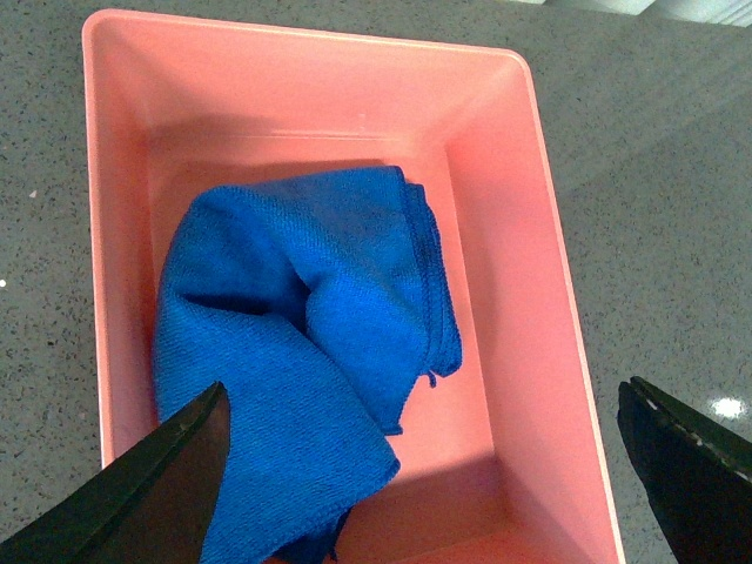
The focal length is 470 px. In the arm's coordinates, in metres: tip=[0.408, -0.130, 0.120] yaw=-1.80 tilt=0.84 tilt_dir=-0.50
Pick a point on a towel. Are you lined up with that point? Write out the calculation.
Towel: at (300, 353)
Spot straight below the gripper: (298, 408)
Error right in the image ~ -0.002 m
Error up in the image ~ 0.029 m
Image right, in the arm's axes = (cos(yaw), sin(yaw)) = (cos(-1.80), sin(-1.80)) = (-0.227, -0.974)
Image up, in the arm's axes = (-sin(yaw), cos(yaw)) = (0.974, -0.227)
Move = error right * image right + error up * image up = -0.002 * (-0.227, -0.974) + 0.029 * (0.974, -0.227) = (0.029, -0.005) m
Goal = tip + move = (0.408, -0.130) + (0.029, -0.005) = (0.437, -0.135) m
Length of the move = sqrt(0.029**2 + (-0.005)**2) = 0.029 m
Lined up (within 0.02 m)? 0.029 >= 0.02, so no
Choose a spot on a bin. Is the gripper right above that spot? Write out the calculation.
Bin: at (517, 270)
Spot straight below the gripper: (298, 408)
Error right in the image ~ 0.141 m
Error up in the image ~ 0.094 m
Image right, in the arm's axes = (cos(yaw), sin(yaw)) = (cos(-1.80), sin(-1.80)) = (-0.227, -0.974)
Image up, in the arm's axes = (-sin(yaw), cos(yaw)) = (0.974, -0.227)
Move = error right * image right + error up * image up = 0.141 * (-0.227, -0.974) + 0.094 * (0.974, -0.227) = (0.060, -0.159) m
Goal = tip + move = (0.408, -0.130) + (0.060, -0.159) = (0.468, -0.289) m
Length of the move = sqrt(0.060**2 + (-0.159)**2) = 0.170 m
Lined up (within 0.02 m)? 0.170 >= 0.02, so no
